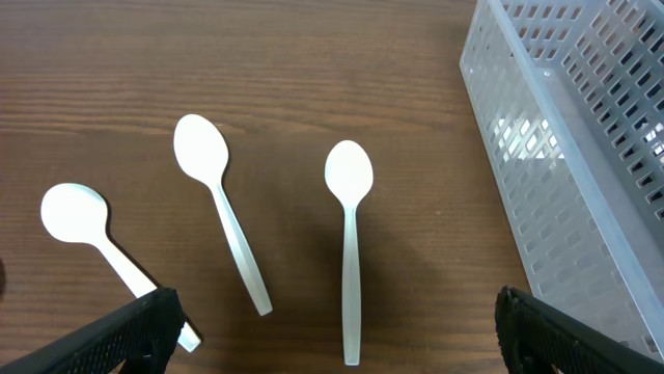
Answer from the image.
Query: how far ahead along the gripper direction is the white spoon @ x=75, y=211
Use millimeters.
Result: 132 mm
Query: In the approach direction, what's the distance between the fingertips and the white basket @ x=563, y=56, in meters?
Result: 0.291 m
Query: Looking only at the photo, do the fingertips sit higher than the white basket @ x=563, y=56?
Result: No
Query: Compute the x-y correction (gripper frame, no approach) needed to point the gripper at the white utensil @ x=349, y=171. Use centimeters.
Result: 1.2 cm to the right, 3.3 cm down
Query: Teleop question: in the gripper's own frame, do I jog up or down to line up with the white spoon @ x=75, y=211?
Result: Down
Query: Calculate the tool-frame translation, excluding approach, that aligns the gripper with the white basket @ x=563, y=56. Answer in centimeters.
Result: 23.2 cm to the right, 4.3 cm up
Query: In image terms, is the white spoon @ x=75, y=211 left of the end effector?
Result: Yes
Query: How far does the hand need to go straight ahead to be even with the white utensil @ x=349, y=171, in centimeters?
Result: 17.1 cm
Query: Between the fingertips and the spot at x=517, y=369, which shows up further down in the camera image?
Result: The spot at x=517, y=369
